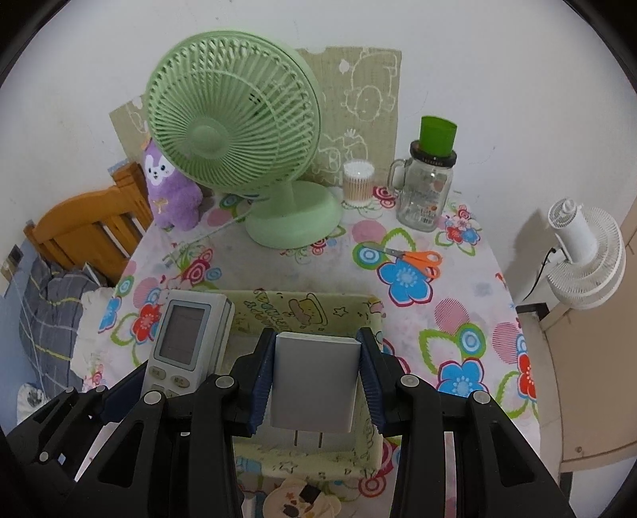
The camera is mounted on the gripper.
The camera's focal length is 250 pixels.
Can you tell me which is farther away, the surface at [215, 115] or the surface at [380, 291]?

surface at [380, 291]

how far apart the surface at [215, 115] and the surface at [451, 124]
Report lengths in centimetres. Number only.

29.7

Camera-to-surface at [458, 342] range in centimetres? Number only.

26.9

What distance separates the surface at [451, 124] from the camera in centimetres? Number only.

25.6

